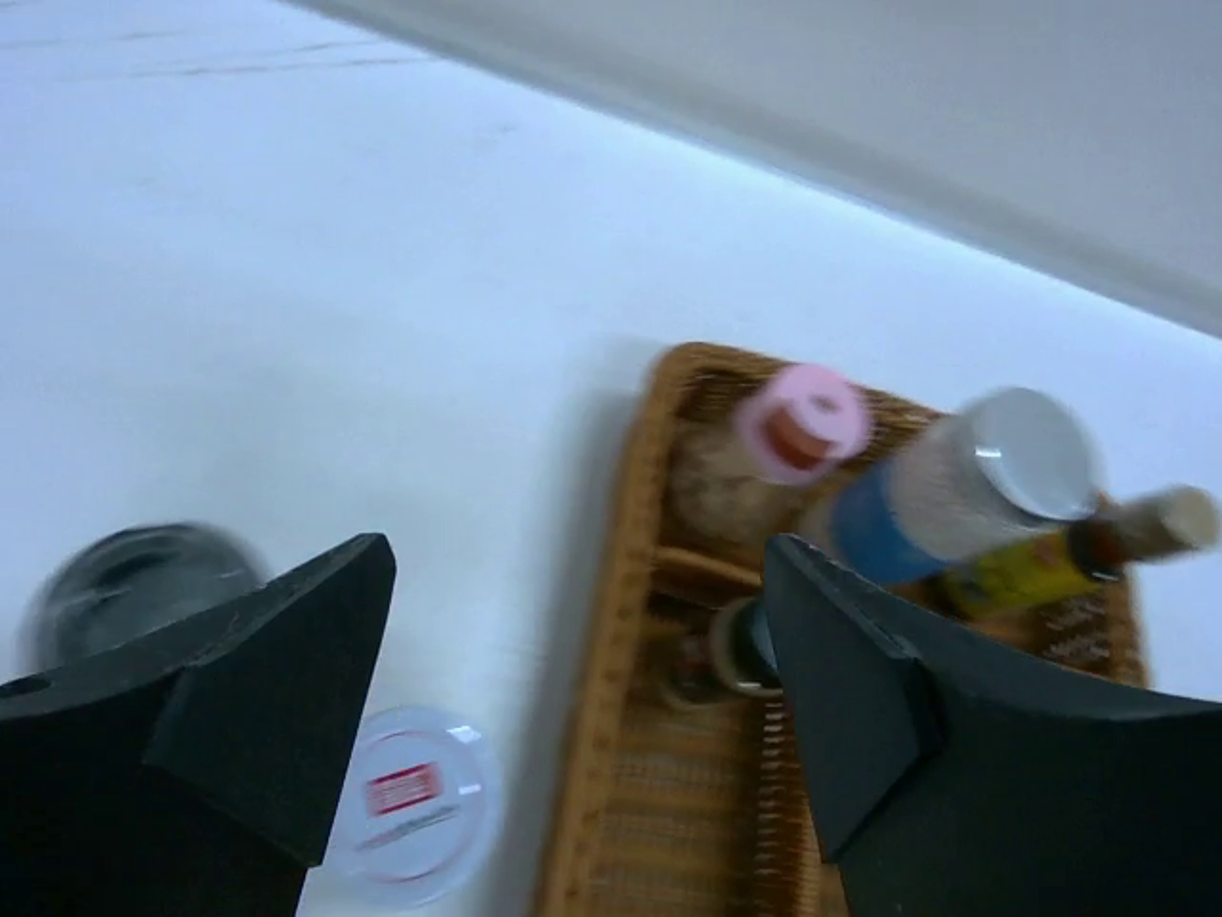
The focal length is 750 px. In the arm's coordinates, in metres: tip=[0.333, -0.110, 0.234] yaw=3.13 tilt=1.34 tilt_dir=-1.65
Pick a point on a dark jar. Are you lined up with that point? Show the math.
Dark jar: pixel (130, 581)
Spot straight below the gripper: (442, 708)
Gap right in the picture ≈ -0.104 m
Gap up in the picture ≈ 0.013 m
Picture right, in the arm's axes = (cos(yaw), sin(yaw)) = (cos(3.13), sin(3.13)) = (-1.000, 0.012)
Picture up, in the arm's axes = (-sin(yaw), cos(yaw)) = (-0.012, -1.000)
Move = gap right × picture right + gap up × picture up = -0.104 × (-1.000, 0.012) + 0.013 × (-0.012, -1.000) = (0.104, -0.014) m
Goal = tip + move = (0.333, -0.110) + (0.104, -0.014) = (0.437, -0.124) m
Length of the move = √(0.104² + (-0.014)²) = 0.105 m
Lined up (within 0.02 m)? 0.105 ≥ 0.02, so no
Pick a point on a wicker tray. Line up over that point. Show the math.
Wicker tray: pixel (596, 767)
Spot straight below the gripper: (442, 708)
Gap right in the picture ≈ 0.056 m
Gap up in the picture ≈ -0.027 m
Picture right, in the arm's axes = (cos(yaw), sin(yaw)) = (cos(3.13), sin(3.13)) = (-1.000, 0.012)
Picture up, in the arm's axes = (-sin(yaw), cos(yaw)) = (-0.012, -1.000)
Move = gap right × picture right + gap up × picture up = 0.056 × (-1.000, 0.012) + (-0.027) × (-0.012, -1.000) = (-0.056, 0.028) m
Goal = tip + move = (0.333, -0.110) + (-0.056, 0.028) = (0.277, -0.082) m
Length of the move = √((-0.056)² + 0.028²) = 0.063 m
Lined up already (within 0.02 m)? 0.063 ≥ 0.02, so no
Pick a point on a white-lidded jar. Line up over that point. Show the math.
White-lidded jar: pixel (413, 816)
Spot straight below the gripper: (442, 708)
Gap right in the picture ≈ -0.016 m
Gap up in the picture ≈ -0.046 m
Picture right, in the arm's axes = (cos(yaw), sin(yaw)) = (cos(3.13), sin(3.13)) = (-1.000, 0.012)
Picture up, in the arm's axes = (-sin(yaw), cos(yaw)) = (-0.012, -1.000)
Move = gap right × picture right + gap up × picture up = -0.016 × (-1.000, 0.012) + (-0.046) × (-0.012, -1.000) = (0.017, 0.046) m
Goal = tip + move = (0.333, -0.110) + (0.017, 0.046) = (0.350, -0.064) m
Length of the move = √(0.017² + 0.046²) = 0.049 m
Lined up already (within 0.02 m)? 0.049 ≥ 0.02, so no
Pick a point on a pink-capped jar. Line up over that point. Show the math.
Pink-capped jar: pixel (800, 421)
Spot straight below the gripper: (442, 708)
Gap right in the picture ≈ 0.129 m
Gap up in the picture ≈ 0.108 m
Picture right, in the arm's axes = (cos(yaw), sin(yaw)) = (cos(3.13), sin(3.13)) = (-1.000, 0.012)
Picture up, in the arm's axes = (-sin(yaw), cos(yaw)) = (-0.012, -1.000)
Move = gap right × picture right + gap up × picture up = 0.129 × (-1.000, 0.012) + 0.108 × (-0.012, -1.000) = (-0.130, -0.106) m
Goal = tip + move = (0.333, -0.110) + (-0.130, -0.106) = (0.203, -0.216) m
Length of the move = √((-0.130)² + (-0.106)²) = 0.168 m
Lined up already (within 0.02 m)? 0.168 ≥ 0.02, so no
